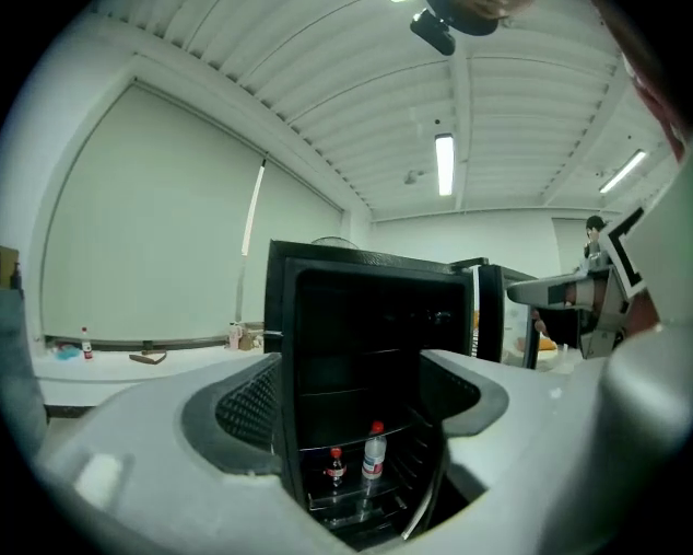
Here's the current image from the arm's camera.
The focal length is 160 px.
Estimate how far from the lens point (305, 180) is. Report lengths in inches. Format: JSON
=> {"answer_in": 83}
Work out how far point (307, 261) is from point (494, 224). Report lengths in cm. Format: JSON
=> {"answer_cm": 372}
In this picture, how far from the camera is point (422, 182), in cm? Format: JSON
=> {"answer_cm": 234}
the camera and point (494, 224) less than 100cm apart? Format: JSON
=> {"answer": false}
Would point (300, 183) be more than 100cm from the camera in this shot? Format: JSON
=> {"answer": true}
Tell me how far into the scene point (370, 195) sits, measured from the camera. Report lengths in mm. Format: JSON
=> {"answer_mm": 2887}
